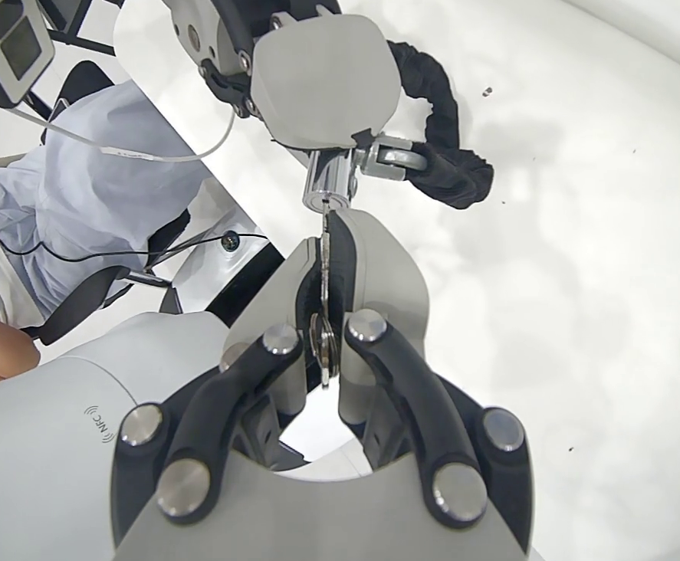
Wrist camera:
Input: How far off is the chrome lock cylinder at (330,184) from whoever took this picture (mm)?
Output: 131 mm.
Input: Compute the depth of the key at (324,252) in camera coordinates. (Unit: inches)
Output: 4.8 in.
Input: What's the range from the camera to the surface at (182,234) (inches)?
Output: 32.0 in.
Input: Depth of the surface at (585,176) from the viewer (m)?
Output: 0.314 m.
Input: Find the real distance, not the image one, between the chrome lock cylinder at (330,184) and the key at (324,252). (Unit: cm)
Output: 2.7 cm.
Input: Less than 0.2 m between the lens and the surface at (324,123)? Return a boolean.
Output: True
